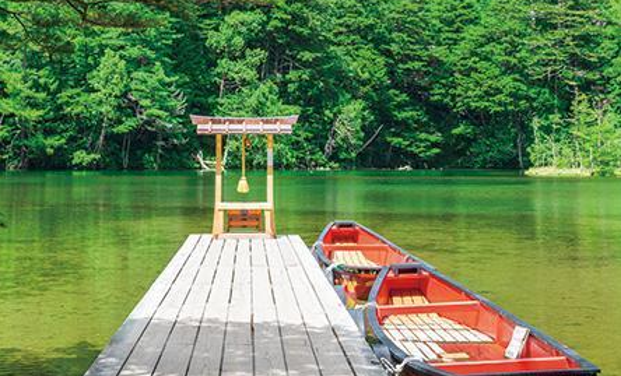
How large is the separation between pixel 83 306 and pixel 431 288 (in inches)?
160

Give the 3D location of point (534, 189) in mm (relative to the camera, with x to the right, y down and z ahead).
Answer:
(8723, 31, 34373)

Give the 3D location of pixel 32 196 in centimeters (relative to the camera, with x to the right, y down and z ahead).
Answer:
(-895, 28, 2722)

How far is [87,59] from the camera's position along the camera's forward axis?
48543 millimetres

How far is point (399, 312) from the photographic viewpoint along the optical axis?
7.84 meters

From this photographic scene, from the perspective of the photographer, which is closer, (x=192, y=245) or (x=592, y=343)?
(x=592, y=343)

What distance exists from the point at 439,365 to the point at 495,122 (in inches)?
2182

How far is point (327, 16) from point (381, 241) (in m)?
46.2

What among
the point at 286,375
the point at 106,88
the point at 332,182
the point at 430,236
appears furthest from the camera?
the point at 106,88

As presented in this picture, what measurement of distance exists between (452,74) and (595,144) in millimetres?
13364

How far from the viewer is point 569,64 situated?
2272 inches

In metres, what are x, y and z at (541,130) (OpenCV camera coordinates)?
(14.99, -3.76, 57.10)

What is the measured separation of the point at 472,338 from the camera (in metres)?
7.28

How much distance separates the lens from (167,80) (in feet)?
159

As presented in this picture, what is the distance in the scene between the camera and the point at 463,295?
324 inches

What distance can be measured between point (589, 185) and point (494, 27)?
23275mm

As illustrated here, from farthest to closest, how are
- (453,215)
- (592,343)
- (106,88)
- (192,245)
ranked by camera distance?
1. (106,88)
2. (453,215)
3. (192,245)
4. (592,343)

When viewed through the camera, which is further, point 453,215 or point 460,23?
point 460,23

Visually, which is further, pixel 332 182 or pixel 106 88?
pixel 106 88

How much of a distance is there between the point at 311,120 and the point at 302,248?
44139mm

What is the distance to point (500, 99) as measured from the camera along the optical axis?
5670 centimetres

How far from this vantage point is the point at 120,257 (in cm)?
1395

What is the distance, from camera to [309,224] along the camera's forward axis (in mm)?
19682
